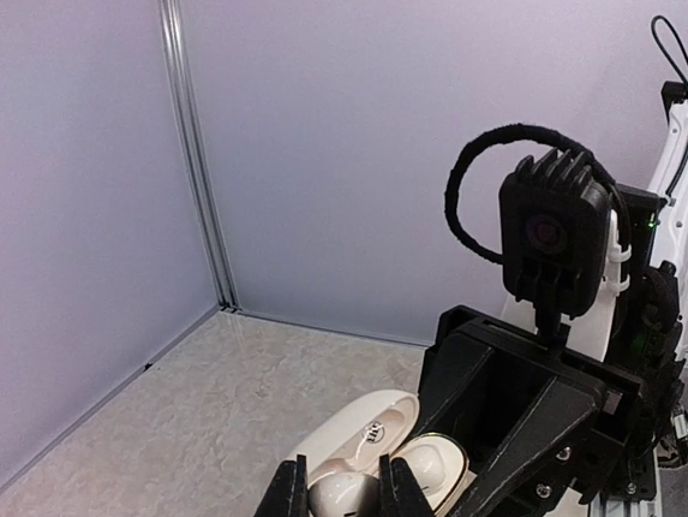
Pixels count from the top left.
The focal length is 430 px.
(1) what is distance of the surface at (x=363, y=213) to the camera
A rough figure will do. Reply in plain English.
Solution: Approximately 704 mm.
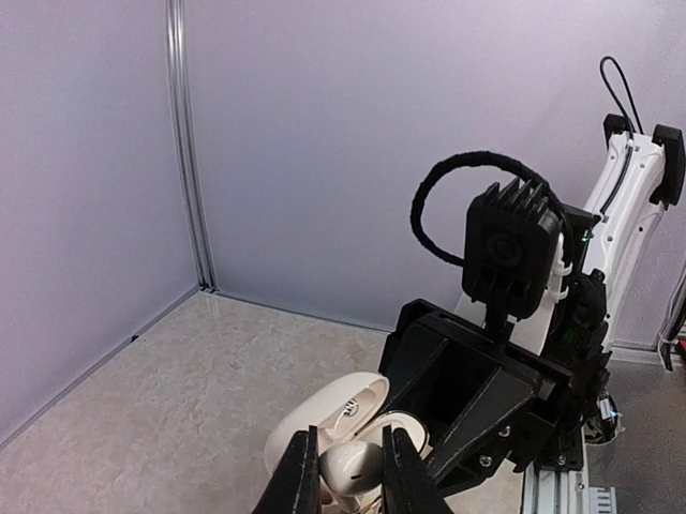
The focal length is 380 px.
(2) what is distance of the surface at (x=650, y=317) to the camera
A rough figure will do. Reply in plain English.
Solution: Approximately 543 mm.
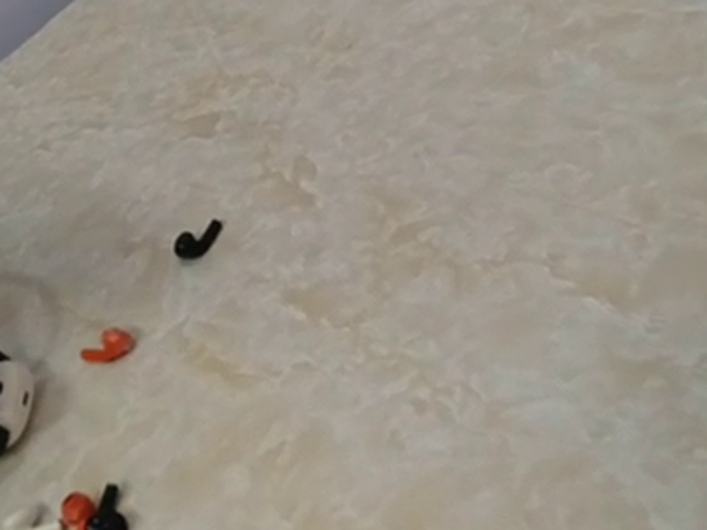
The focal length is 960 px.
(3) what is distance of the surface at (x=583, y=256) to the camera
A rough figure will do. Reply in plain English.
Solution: Approximately 423 mm.
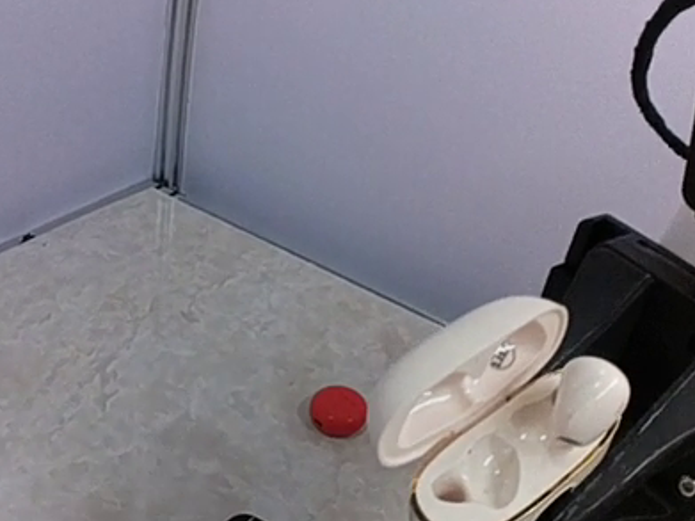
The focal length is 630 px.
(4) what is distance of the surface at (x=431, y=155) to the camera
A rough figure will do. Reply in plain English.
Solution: Approximately 698 mm.
